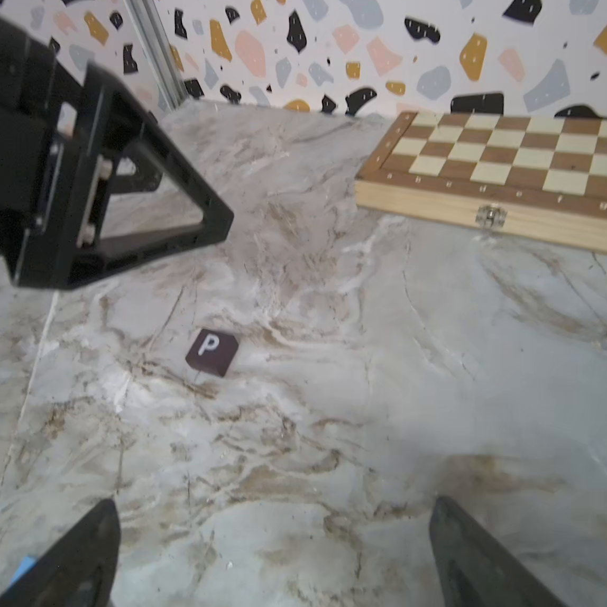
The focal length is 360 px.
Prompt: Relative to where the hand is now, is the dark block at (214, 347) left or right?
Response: left

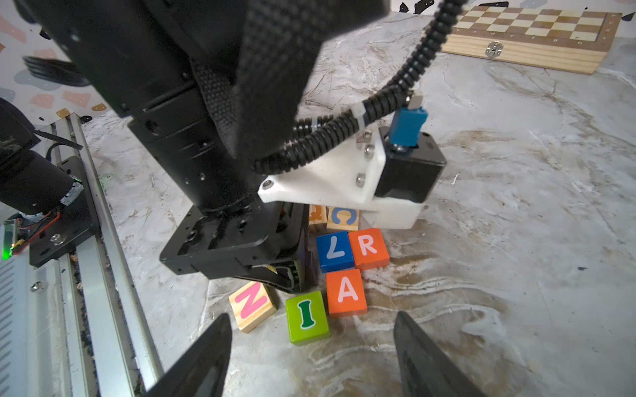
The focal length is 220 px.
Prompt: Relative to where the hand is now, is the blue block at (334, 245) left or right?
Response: right

